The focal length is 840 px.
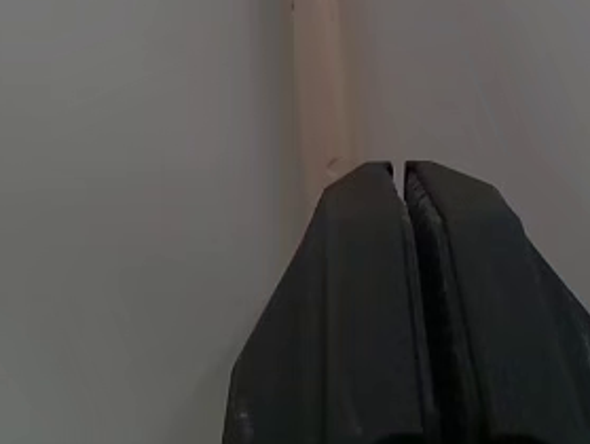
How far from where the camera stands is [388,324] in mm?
67

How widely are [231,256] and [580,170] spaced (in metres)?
0.048

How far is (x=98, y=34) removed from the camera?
120 millimetres

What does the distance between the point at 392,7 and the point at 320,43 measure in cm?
1.2

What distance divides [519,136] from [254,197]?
3.6 centimetres

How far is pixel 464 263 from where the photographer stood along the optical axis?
0.072 metres

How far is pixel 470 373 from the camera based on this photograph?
65mm

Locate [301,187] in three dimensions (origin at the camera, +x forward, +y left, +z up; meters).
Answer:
(0.111, -0.001, 0.005)

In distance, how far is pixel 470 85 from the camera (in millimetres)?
114

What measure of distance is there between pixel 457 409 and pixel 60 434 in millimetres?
59

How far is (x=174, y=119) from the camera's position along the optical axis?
11.5 centimetres

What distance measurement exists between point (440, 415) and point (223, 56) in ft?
0.218

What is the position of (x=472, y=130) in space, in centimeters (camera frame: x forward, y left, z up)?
(11.2, -2.4, 1.3)

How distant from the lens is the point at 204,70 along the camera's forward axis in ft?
0.381

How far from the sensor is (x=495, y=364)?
0.064 metres

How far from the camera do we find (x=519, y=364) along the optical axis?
0.064 metres

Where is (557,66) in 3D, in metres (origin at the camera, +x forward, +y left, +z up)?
(0.114, -0.037, 0.022)
